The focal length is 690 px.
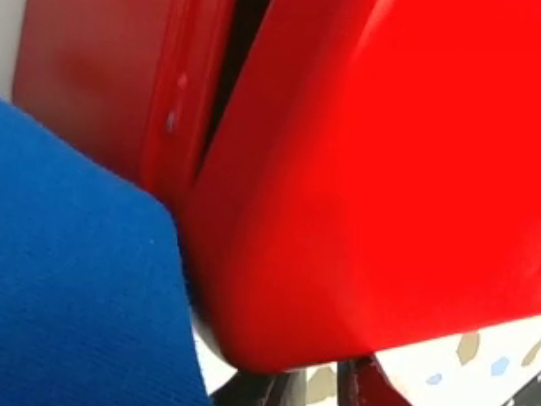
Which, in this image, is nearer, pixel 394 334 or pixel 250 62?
pixel 250 62

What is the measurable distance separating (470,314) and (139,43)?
0.08 m

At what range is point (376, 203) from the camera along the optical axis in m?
0.09

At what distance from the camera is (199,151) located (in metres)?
0.09

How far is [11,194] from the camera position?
85 mm

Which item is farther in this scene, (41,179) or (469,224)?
(469,224)

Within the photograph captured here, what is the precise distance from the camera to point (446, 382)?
26.2 cm

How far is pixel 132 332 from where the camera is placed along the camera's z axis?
3.24 inches

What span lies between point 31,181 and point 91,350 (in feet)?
0.07

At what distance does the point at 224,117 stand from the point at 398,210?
0.090 ft

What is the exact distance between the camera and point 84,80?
0.368ft

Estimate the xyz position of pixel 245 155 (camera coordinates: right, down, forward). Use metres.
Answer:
(-0.003, -0.006, 0.086)

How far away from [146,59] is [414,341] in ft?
0.22

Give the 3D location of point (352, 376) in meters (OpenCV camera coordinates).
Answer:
(0.013, 0.027, 0.106)

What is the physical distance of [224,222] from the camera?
0.292ft

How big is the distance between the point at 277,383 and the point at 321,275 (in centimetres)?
2.1

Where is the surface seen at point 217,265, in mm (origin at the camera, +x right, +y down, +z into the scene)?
(-7, 8, 91)

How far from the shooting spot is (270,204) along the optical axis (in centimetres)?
8.5

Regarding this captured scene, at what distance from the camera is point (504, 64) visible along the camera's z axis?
0.09m

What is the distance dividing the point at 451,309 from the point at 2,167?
0.265 feet
